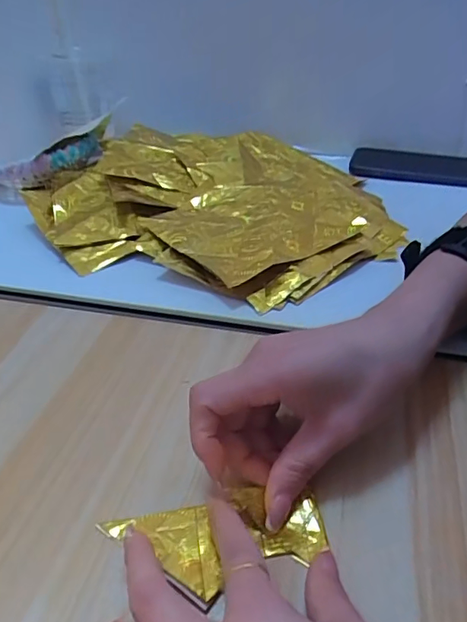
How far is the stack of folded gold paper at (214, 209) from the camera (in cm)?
49.8
